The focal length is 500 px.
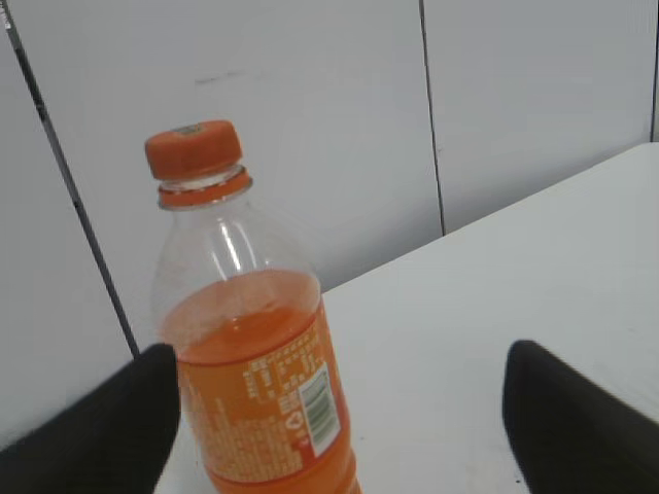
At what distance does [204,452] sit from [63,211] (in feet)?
0.947

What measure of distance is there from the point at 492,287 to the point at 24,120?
397 millimetres

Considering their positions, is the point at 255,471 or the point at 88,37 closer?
the point at 255,471

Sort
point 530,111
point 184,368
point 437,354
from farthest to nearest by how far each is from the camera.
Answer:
point 530,111
point 437,354
point 184,368

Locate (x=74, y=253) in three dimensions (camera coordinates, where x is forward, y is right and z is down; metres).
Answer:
(0.414, -0.206, 0.019)

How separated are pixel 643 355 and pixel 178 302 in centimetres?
31.3

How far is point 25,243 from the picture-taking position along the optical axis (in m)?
0.394

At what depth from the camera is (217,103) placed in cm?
44.9

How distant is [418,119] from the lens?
22.41 inches

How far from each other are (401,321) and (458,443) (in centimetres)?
13.8

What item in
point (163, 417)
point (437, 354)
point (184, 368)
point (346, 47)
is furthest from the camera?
point (346, 47)

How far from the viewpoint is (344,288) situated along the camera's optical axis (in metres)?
0.502

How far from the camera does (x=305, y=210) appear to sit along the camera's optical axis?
0.524 meters

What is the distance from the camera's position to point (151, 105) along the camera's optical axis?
16.52 inches

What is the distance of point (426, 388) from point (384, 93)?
0.317 m

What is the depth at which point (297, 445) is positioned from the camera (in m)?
0.180

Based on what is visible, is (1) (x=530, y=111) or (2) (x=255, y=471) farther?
(1) (x=530, y=111)

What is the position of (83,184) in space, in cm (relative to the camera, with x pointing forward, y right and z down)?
(40.6, -19.6, -3.6)

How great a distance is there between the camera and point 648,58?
2.382 ft

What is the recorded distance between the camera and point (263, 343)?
0.541ft

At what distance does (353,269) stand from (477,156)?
0.697 feet

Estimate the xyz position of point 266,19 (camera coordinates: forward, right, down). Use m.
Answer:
(0.453, -0.056, -0.188)

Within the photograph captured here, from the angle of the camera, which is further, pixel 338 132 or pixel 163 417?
pixel 338 132
